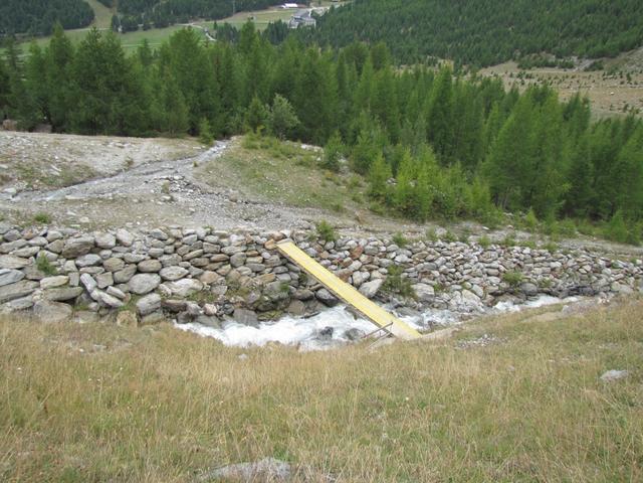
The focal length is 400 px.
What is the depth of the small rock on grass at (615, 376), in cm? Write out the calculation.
Endpoints: (600, 377), (628, 372)
Physical size ≈ 36.0 cm
Apparent size = √((628 − 600)² + (377 − 372)²) = 28 px
Depth = focal length × physical size ÷ apparent size = 400 × 36.0 ÷ 28 = 514.3 cm
